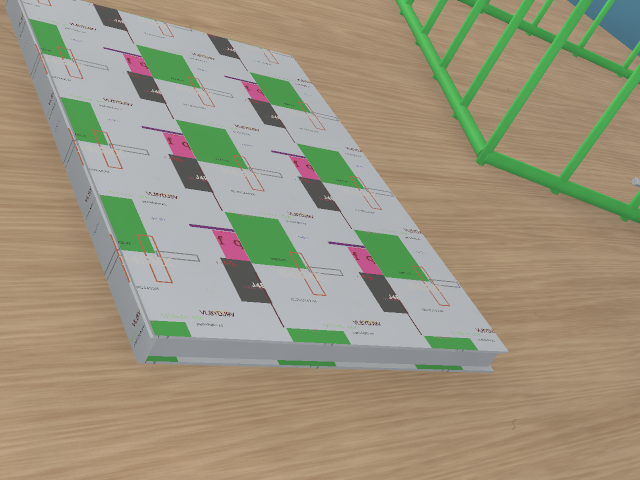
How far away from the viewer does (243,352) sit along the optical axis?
271 mm

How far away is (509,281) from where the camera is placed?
39.7 centimetres

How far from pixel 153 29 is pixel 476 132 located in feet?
0.606

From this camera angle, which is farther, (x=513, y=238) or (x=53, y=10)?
(x=513, y=238)

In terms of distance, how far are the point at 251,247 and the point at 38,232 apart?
6.6 cm

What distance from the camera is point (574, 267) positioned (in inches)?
17.35

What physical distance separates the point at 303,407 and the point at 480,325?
0.294 ft

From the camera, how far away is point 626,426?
346 millimetres

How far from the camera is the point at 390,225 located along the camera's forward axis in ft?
1.188

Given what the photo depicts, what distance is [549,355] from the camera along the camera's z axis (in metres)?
0.362

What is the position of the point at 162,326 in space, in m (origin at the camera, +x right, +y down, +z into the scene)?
(-0.042, 0.023, 0.252)

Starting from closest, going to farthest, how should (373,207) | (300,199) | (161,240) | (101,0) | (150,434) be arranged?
1. (150,434)
2. (161,240)
3. (300,199)
4. (373,207)
5. (101,0)

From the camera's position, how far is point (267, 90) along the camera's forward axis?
410 mm

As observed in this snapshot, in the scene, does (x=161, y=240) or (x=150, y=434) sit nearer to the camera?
(x=150, y=434)

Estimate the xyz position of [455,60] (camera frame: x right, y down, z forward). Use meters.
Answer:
(0.089, -0.118, 0.622)

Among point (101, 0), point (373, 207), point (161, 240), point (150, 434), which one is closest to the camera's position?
point (150, 434)

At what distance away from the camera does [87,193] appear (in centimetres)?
29.2

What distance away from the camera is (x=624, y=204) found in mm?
519

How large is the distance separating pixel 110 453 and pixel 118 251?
0.221 ft

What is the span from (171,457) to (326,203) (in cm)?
14.3

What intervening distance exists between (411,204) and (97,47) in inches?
5.78

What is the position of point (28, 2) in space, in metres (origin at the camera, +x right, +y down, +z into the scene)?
(-0.114, -0.093, 0.370)

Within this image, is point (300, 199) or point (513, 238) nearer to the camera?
point (300, 199)
